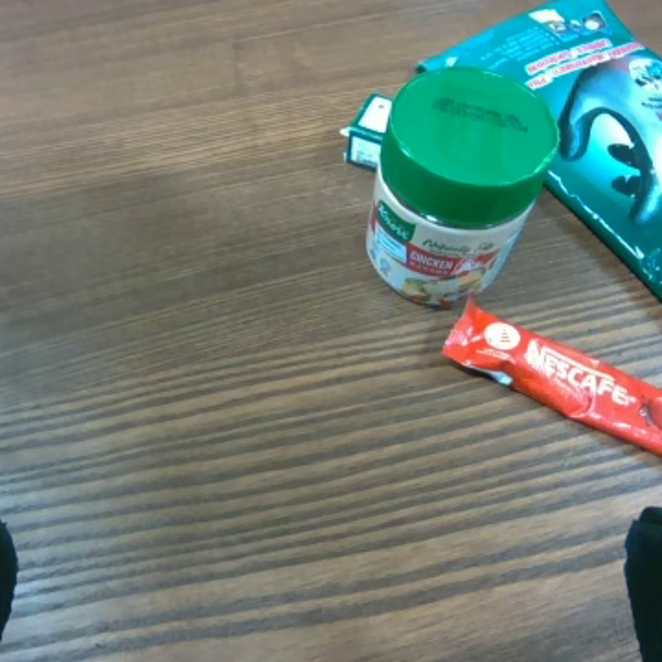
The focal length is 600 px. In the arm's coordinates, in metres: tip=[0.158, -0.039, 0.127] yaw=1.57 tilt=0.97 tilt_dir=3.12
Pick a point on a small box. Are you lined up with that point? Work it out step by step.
Small box: pixel (365, 131)
Going straight down, the gripper lands at: (312, 612)
Offset right in the image: about 0.024 m
Offset up in the image: about 0.223 m
Image right, in the arm's axes = (cos(yaw), sin(yaw)) = (cos(1.57), sin(1.57)) = (0.001, 1.000)
Image up, in the arm's axes = (-sin(yaw), cos(yaw)) = (-1.000, 0.001)
Move = offset right * image right + offset up * image up = 0.024 * (0.001, 1.000) + 0.223 * (-1.000, 0.001) = (-0.223, 0.024) m
Goal = tip + move = (0.158, -0.039) + (-0.223, 0.024) = (-0.065, -0.015) m
Length of the move = sqrt((-0.223)^2 + 0.024^2) = 0.224 m
Lined up (within 0.02 m)? 0.224 >= 0.02, so no
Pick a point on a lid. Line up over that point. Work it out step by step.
Lid: pixel (471, 140)
Going straight down, the gripper lands at: (312, 612)
Offset right in the image: about 0.057 m
Offset up in the image: about 0.155 m
Image right, in the arm's axes = (cos(yaw), sin(yaw)) = (cos(1.57), sin(1.57)) = (0.001, 1.000)
Image up, in the arm's axes = (-sin(yaw), cos(yaw)) = (-1.000, 0.001)
Move = offset right * image right + offset up * image up = 0.057 * (0.001, 1.000) + 0.155 * (-1.000, 0.001) = (-0.155, 0.057) m
Goal = tip + move = (0.158, -0.039) + (-0.155, 0.057) = (0.003, 0.018) m
Length of the move = sqrt((-0.155)^2 + 0.057^2) = 0.165 m
Already lined up (within 0.02 m)? 0.165 >= 0.02, so no
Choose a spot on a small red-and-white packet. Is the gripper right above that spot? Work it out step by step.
Small red-and-white packet: pixel (576, 385)
Going straight down, the gripper lands at: (312, 612)
Offset right in the image: about 0.111 m
Offset up in the image: about 0.087 m
Image right, in the arm's axes = (cos(yaw), sin(yaw)) = (cos(1.57), sin(1.57)) = (0.001, 1.000)
Image up, in the arm's axes = (-sin(yaw), cos(yaw)) = (-1.000, 0.001)
Move = offset right * image right + offset up * image up = 0.111 * (0.001, 1.000) + 0.087 * (-1.000, 0.001) = (-0.087, 0.111) m
Goal = tip + move = (0.158, -0.039) + (-0.087, 0.111) = (0.071, 0.072) m
Length of the move = sqrt((-0.087)^2 + 0.111^2) = 0.141 m
Lined up (within 0.02 m)? 0.141 >= 0.02, so no
